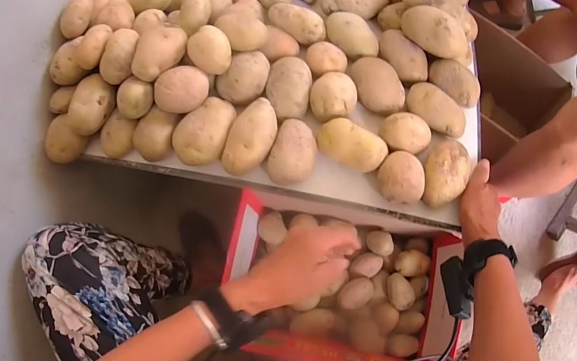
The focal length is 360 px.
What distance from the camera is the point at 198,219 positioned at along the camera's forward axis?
76.3 centimetres

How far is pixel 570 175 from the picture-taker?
395mm

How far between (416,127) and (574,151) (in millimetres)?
250

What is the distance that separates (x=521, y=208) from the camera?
2.610 feet

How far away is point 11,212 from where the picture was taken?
0.384m

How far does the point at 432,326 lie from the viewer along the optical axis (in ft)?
1.919

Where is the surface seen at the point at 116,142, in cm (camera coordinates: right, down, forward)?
(-21.8, -5.4, 42.4)

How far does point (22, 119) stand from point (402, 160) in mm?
481

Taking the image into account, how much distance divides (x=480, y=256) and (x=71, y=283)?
0.466 m

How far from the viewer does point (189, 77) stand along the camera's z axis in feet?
1.303

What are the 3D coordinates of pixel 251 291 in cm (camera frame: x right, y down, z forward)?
(-3.4, 10.3, 32.3)

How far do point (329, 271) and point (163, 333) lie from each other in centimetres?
17.5

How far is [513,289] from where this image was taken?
26.2cm

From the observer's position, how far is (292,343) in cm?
54.7

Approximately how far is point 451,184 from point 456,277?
0.334ft

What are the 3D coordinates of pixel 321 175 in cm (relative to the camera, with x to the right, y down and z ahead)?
(3.9, -0.6, 42.6)

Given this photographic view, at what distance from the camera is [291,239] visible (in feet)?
1.148
